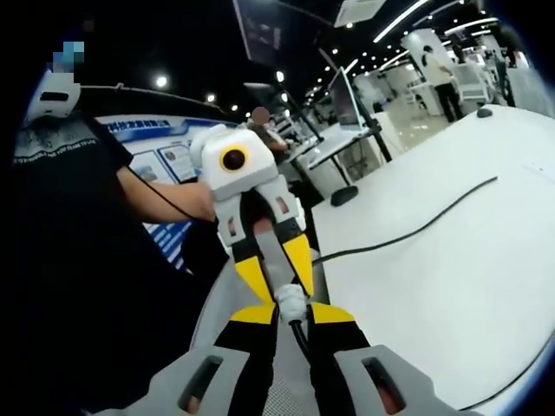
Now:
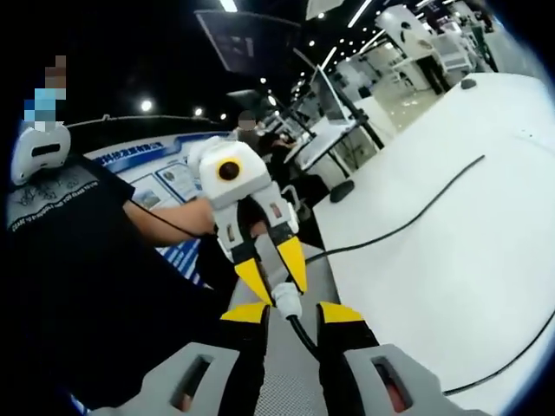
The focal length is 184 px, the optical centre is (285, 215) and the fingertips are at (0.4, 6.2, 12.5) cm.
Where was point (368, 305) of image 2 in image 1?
[360, 313]
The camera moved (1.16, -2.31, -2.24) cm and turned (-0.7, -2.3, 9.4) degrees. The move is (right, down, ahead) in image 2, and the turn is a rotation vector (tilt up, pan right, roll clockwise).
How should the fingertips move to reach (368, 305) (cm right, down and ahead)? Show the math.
In image 1: (360, 313)
Lens distortion: too large to triangulate
Depth by eye ≈ 25.3 cm
Right of the camera ≈ 13.5 cm
Down from the camera ≈ 14.8 cm
From the fingertips = (right, down, depth) - fingertips = (13.5, 14.8, 25.3) - (0.4, 6.2, 12.5) = (13.1, 8.6, 12.8) cm
Between the fingers? no
